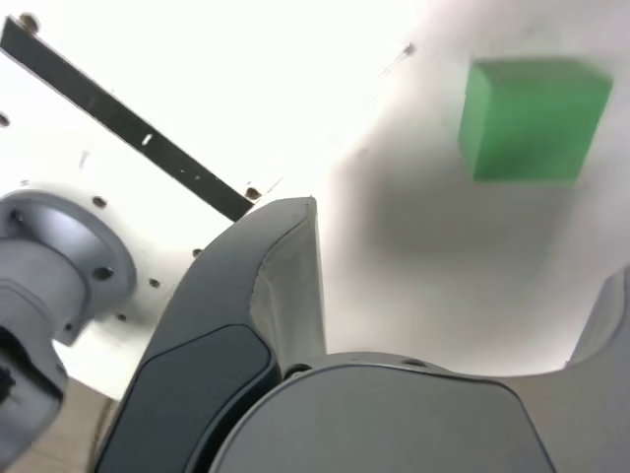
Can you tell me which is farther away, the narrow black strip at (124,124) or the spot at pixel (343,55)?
The narrow black strip at (124,124).

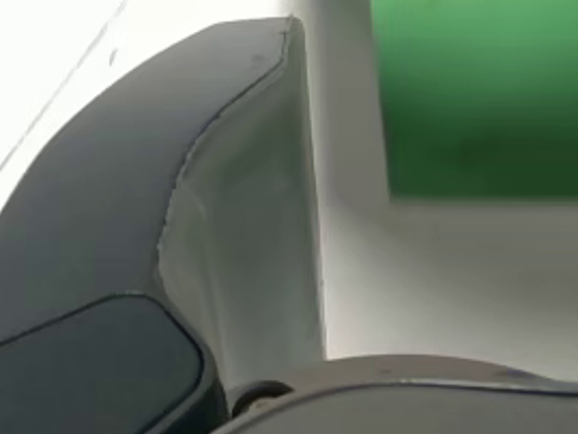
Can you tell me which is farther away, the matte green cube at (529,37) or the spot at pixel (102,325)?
The matte green cube at (529,37).

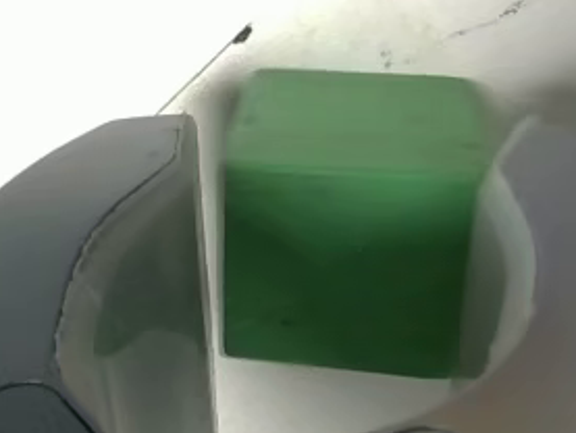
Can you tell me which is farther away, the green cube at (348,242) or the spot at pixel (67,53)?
The spot at pixel (67,53).

